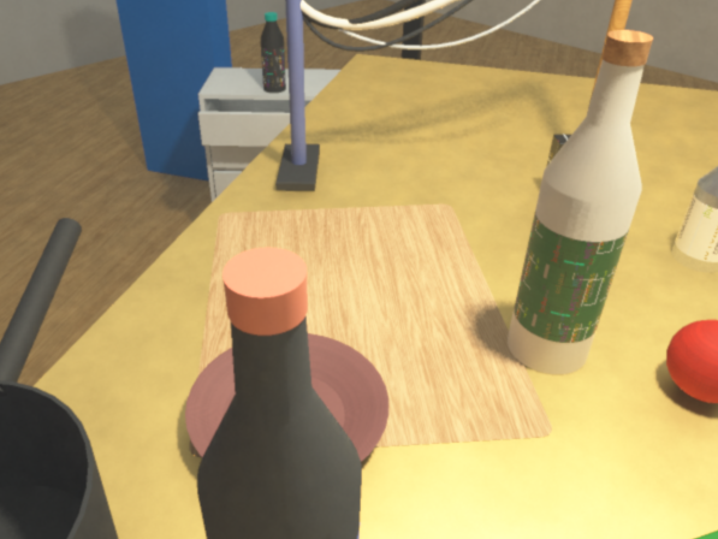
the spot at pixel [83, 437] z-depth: 39 centimeters.
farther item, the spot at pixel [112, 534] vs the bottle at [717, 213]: The bottle at [717, 213].
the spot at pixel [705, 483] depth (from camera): 52 centimeters.
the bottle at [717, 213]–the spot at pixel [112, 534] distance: 67 centimeters.
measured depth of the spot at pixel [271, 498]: 26 centimeters.
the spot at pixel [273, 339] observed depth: 23 centimeters.
